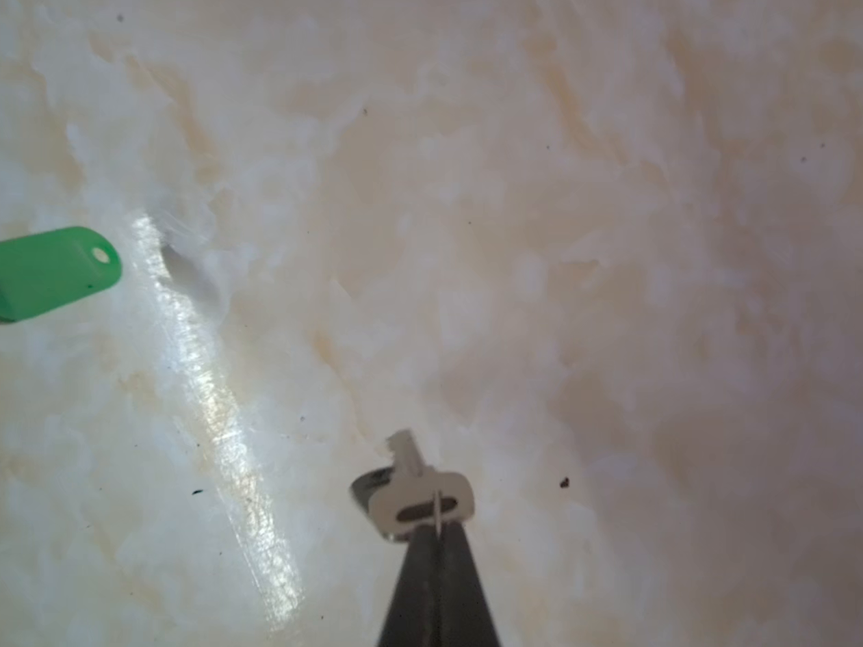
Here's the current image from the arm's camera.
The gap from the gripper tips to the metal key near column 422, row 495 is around 14 mm.
